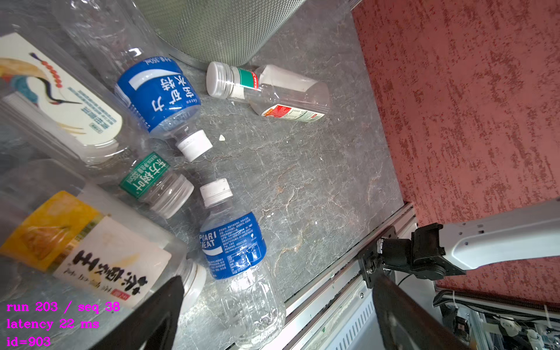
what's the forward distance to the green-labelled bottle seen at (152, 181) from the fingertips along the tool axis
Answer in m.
0.09 m or so.
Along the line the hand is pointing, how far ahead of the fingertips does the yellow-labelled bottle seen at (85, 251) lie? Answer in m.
0.03 m.
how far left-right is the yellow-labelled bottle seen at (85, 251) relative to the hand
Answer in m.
Maybe 0.13 m to the left.
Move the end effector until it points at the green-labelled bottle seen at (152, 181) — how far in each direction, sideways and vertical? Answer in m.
The move is 0.11 m to the left and 0.01 m up.
